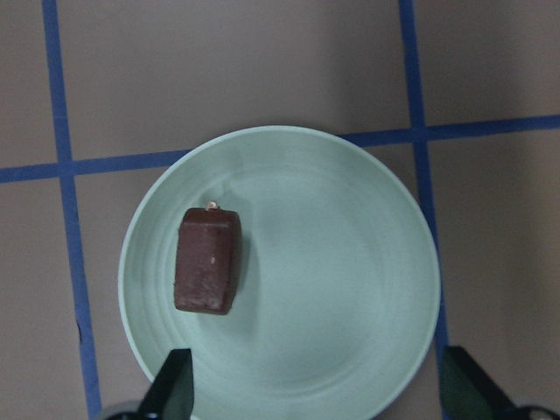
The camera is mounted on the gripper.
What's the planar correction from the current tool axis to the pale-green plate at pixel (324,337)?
Right 0.6 inches; down 1.5 inches.
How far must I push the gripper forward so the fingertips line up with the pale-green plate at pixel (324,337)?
About 4.3 inches.
